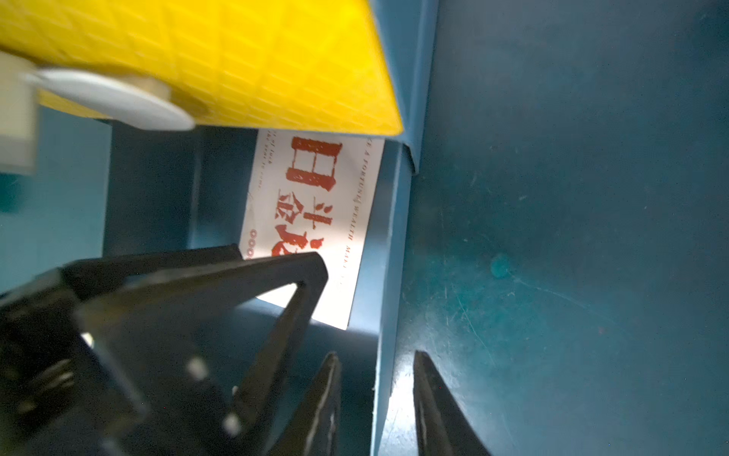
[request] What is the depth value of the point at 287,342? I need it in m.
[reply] 0.107 m.
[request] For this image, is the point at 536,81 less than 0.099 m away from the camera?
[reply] Nope.
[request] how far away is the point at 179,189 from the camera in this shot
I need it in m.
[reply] 0.204 m.
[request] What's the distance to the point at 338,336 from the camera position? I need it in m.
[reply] 0.189 m.
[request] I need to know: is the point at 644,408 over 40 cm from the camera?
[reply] Nope.
